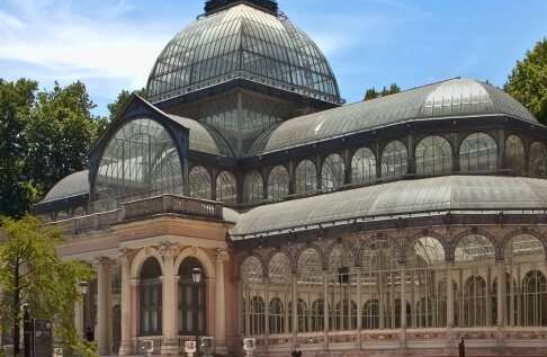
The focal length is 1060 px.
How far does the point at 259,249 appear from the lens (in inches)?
2027

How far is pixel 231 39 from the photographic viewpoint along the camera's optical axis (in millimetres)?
63449

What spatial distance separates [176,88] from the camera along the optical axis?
6514 cm

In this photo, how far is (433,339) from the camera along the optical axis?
44511mm

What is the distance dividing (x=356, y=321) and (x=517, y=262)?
27.1 ft

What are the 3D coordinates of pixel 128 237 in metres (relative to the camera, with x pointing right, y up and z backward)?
(-7.08, -2.87, -52.18)

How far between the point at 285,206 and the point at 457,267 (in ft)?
35.8

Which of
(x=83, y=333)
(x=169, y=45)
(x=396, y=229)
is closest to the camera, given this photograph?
(x=396, y=229)

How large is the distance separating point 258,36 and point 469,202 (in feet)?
75.5

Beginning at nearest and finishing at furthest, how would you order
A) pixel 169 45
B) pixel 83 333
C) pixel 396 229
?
pixel 396 229
pixel 83 333
pixel 169 45

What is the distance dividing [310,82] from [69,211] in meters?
16.9

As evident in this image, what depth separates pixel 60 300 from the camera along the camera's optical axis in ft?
122

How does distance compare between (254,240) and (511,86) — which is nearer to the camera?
(254,240)

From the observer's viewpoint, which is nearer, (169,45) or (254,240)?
(254,240)

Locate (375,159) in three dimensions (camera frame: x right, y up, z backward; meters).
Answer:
(5.12, 0.96, -53.41)

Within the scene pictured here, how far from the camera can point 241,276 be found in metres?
52.7

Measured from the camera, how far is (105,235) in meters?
54.7

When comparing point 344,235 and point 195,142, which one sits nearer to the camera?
point 344,235

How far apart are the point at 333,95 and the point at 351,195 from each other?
17440 mm

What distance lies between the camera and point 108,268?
55.1 metres

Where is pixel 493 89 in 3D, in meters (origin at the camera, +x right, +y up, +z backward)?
(10.96, 4.43, -52.88)

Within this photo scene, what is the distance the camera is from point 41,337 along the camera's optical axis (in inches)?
1045

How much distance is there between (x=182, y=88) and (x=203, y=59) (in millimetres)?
2152
